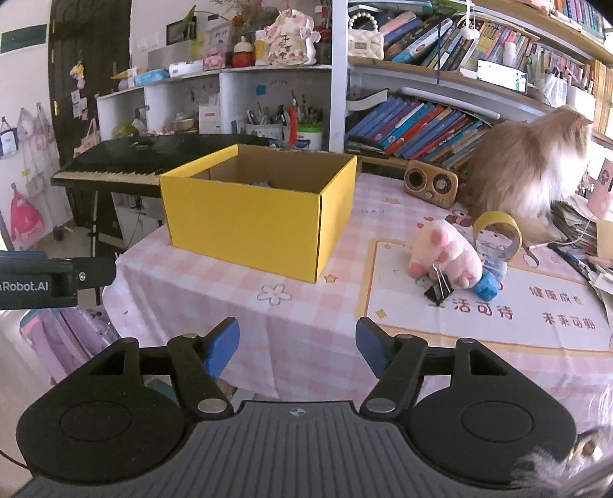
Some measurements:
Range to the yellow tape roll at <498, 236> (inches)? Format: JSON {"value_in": 19.2}
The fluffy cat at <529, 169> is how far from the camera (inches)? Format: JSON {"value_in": 17.8}
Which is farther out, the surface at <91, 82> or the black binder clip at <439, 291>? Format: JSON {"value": "surface at <91, 82>"}
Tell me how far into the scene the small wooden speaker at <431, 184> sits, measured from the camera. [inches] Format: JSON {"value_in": 22.9}
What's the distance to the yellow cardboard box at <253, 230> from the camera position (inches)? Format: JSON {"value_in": 13.6}
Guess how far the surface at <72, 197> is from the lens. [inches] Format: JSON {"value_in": 74.1}
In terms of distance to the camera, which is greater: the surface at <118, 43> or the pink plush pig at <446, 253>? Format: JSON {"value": "surface at <118, 43>"}
